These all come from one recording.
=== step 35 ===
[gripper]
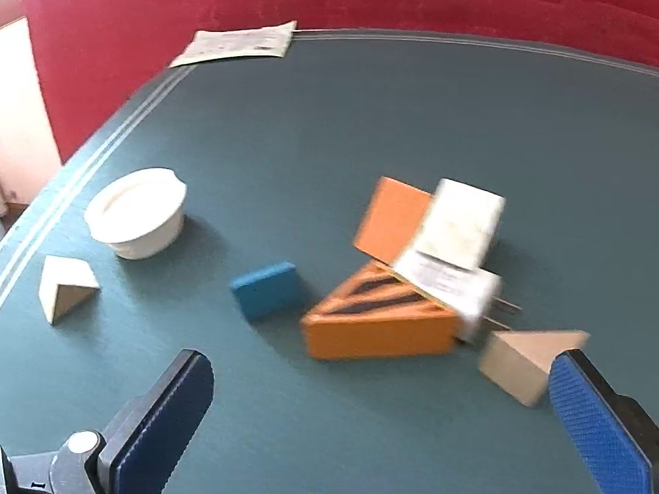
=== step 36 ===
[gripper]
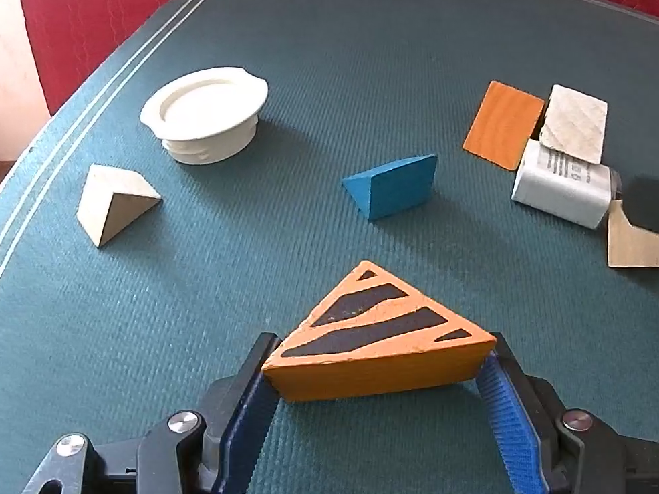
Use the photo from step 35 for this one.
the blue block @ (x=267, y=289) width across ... 31 millimeters
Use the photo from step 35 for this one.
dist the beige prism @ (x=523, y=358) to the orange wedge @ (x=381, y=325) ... 54 millimeters
